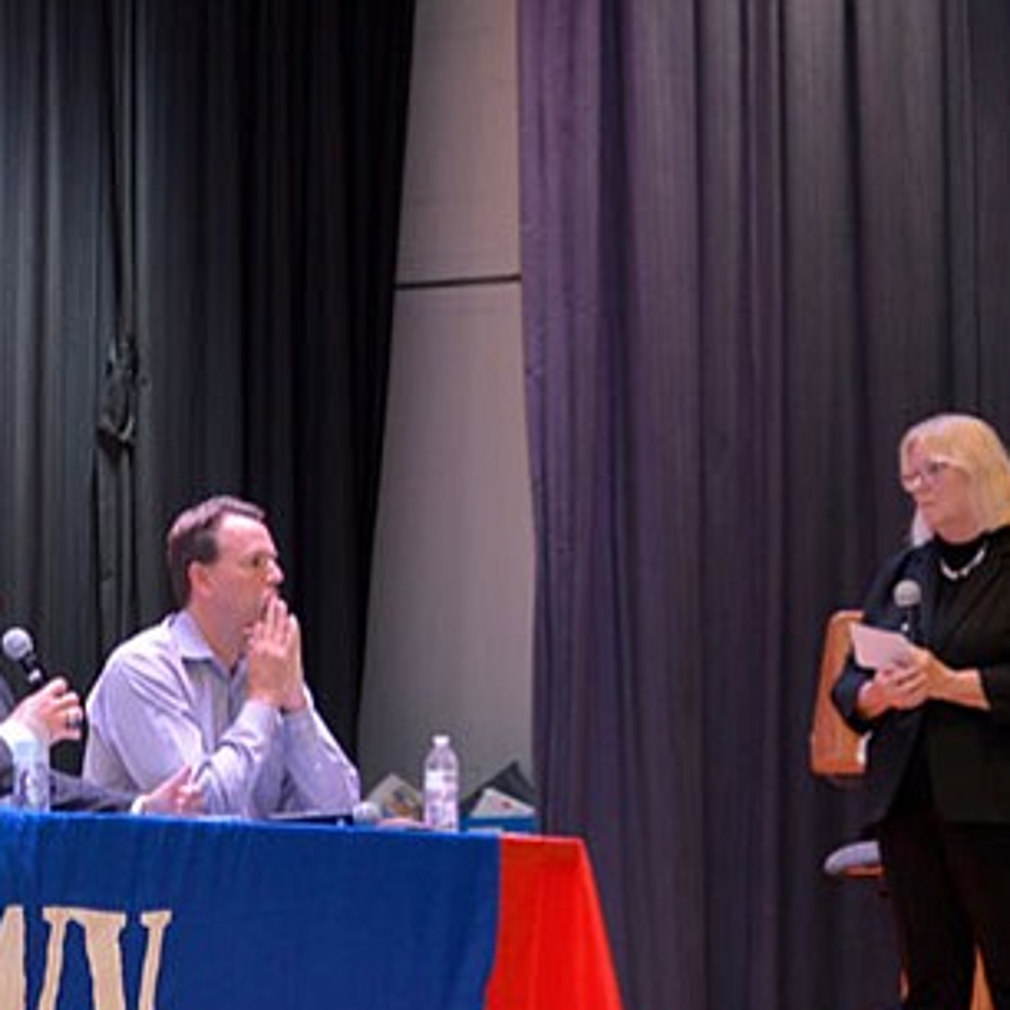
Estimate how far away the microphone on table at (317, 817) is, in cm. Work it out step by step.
Edges: (267, 819), (382, 815)
Actual span ≈ 18.4 cm
Apparent span = sqrt((382 - 267)^2 + (819 - 815)^2) = 115 px
Focal length ≈ 3030 px
Distance = focal length * actual span / apparent span = 3030 * 18.4 / 115 = 484.8 cm
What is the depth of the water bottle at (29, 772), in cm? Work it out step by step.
Edges: (31, 733), (29, 811)
Actual span ≈ 11.7 cm
Apparent span = sqrt((31 - 29)^2 + (811 - 733)^2) = 78 px
Distance = focal length * actual span / apparent span = 3030 * 11.7 / 78 = 454.5 cm
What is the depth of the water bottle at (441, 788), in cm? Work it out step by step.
Edges: (441, 734), (441, 831)
Actual span ≈ 16.0 cm
Apparent span = 831 - 734 = 97 px
Distance = focal length * actual span / apparent span = 3030 * 16.0 / 97 = 499.8 cm
